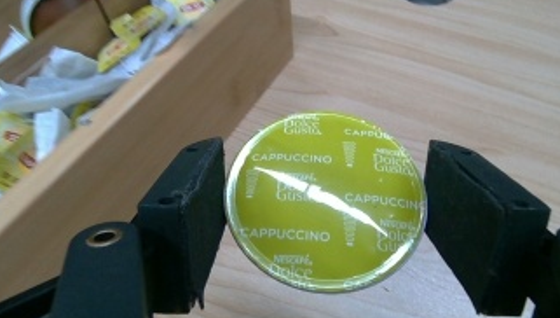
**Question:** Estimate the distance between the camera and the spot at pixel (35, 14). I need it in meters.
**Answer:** 0.227

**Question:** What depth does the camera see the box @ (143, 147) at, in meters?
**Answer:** 0.175

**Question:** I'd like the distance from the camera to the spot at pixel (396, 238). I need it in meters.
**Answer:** 0.082

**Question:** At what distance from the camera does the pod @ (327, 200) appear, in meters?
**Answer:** 0.086

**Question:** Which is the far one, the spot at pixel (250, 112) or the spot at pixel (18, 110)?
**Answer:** spot at pixel (250, 112)

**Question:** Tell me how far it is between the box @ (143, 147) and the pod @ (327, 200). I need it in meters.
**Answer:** 0.116

